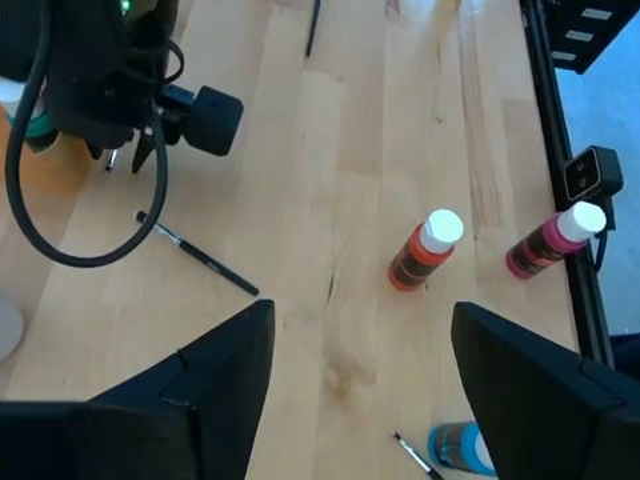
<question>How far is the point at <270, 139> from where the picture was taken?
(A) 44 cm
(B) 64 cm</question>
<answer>A</answer>
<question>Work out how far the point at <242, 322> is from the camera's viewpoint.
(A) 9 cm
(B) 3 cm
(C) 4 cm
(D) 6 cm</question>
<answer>A</answer>
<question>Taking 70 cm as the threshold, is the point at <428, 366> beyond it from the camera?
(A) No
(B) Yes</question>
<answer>A</answer>
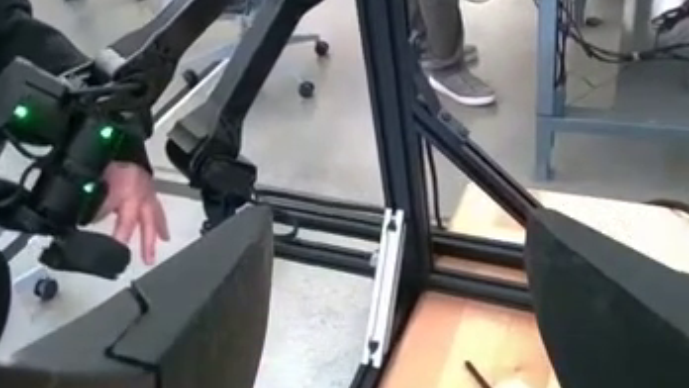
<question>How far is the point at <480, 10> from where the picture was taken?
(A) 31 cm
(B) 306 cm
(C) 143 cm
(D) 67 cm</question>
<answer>B</answer>
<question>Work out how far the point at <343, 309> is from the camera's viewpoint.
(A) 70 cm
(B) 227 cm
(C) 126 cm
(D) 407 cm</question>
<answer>A</answer>
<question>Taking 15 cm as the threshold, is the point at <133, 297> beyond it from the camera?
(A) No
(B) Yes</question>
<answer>A</answer>
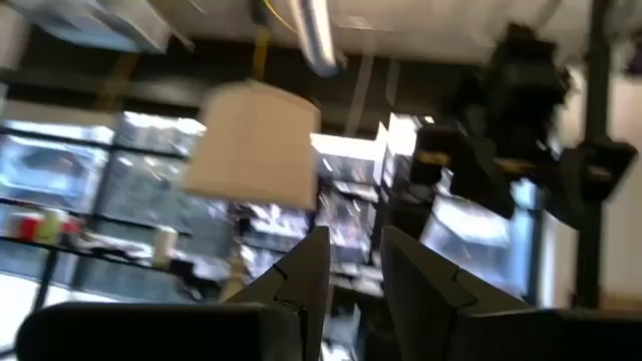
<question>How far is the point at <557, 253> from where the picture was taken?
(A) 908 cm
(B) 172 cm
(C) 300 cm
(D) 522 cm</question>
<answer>C</answer>
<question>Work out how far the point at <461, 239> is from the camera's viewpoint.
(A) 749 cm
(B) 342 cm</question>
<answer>B</answer>
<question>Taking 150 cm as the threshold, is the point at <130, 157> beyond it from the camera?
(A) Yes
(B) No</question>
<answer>A</answer>
